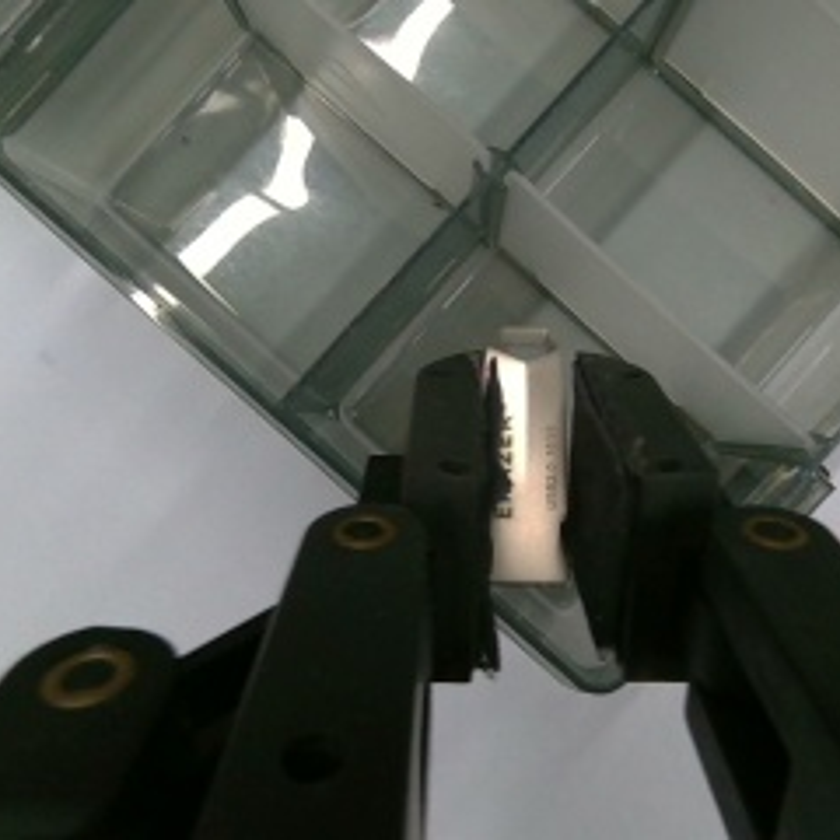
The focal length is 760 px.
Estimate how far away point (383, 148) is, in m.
0.148
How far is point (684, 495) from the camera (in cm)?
6.9
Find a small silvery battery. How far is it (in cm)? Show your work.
Pixel: (533, 474)
Edges: (528, 362), (528, 582)
Span in pixels = 582 - 362 = 220 px
Actual span ~ 2.8 cm
Distance from the camera = focal length * actual span / span in pixels = 760 * 2.8 / 220 = 9.7 cm
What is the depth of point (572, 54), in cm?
15.1
